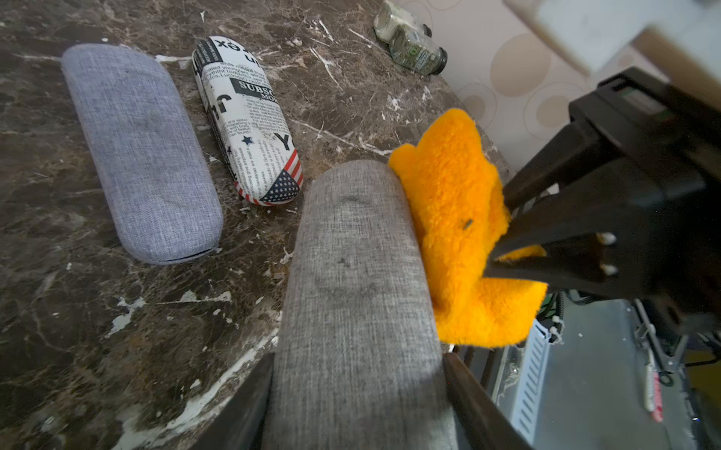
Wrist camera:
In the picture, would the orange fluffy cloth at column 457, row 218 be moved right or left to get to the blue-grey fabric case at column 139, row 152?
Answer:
Left.
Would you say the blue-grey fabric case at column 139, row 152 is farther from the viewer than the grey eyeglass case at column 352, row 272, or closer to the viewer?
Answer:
Farther.
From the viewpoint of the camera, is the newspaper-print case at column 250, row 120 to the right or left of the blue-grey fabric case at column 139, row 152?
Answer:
Right.
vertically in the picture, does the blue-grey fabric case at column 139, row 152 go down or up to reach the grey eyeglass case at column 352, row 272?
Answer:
Down.
